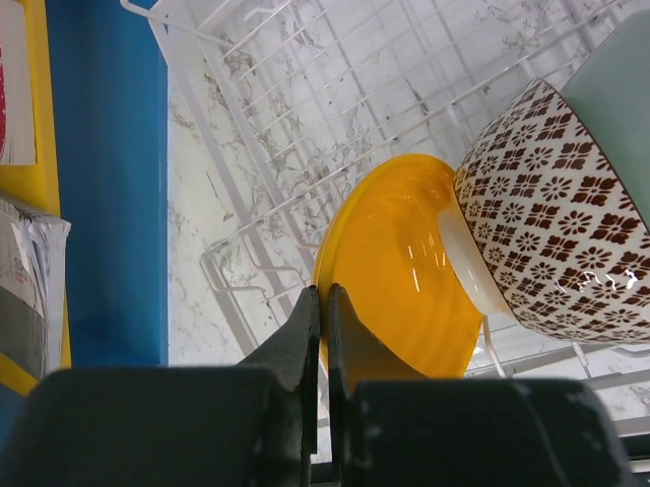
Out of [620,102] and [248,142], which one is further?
[248,142]

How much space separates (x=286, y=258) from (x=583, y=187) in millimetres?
333

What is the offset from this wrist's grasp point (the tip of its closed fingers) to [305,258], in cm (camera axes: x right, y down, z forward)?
(-2.6, -0.4, 27.2)

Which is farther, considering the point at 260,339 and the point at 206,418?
the point at 260,339

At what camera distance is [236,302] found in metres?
0.475

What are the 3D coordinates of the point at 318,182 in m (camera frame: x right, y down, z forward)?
(-0.013, -0.062, 0.397)

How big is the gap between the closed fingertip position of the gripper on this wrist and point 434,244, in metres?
0.073

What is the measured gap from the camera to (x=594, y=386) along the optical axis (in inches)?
12.86

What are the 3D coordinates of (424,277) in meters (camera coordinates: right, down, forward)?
(0.046, 0.016, 0.198)

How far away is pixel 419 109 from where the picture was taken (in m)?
0.343

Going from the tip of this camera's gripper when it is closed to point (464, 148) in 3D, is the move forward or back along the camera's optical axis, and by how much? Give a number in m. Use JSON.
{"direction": "forward", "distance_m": 0.184}

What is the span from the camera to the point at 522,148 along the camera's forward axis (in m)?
0.146

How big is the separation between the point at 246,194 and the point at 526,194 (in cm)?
34.1

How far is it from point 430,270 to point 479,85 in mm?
200

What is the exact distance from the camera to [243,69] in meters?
0.410

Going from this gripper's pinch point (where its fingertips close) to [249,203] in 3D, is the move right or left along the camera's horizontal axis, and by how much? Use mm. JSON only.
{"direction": "left", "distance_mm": 88}

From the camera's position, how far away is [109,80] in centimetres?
47.8

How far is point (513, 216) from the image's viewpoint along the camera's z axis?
0.476 feet

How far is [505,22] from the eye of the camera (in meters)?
0.304

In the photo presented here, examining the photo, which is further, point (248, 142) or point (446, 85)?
point (248, 142)

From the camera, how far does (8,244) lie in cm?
37.8

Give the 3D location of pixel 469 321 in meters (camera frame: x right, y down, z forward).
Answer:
(0.070, 0.038, 0.199)

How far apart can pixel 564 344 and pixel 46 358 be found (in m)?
0.484

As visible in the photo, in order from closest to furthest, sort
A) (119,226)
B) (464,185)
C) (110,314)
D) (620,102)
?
(620,102) < (464,185) < (119,226) < (110,314)

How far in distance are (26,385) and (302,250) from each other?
1.102 feet

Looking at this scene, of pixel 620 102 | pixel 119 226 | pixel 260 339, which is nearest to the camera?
pixel 620 102

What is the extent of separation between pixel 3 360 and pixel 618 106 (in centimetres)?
58.1
